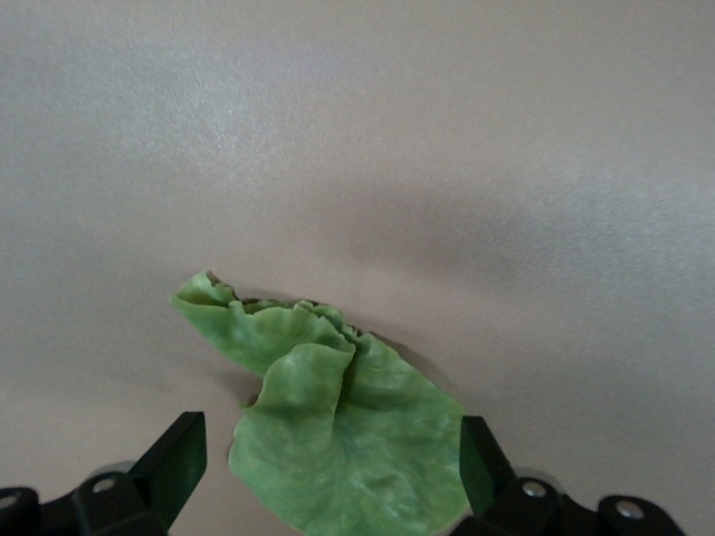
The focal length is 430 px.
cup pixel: Not found.
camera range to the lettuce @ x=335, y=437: 18.2 centimetres.
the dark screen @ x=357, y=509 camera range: Not in this picture.
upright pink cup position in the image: No upright pink cup visible.
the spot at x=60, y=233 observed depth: 17.1 centimetres.
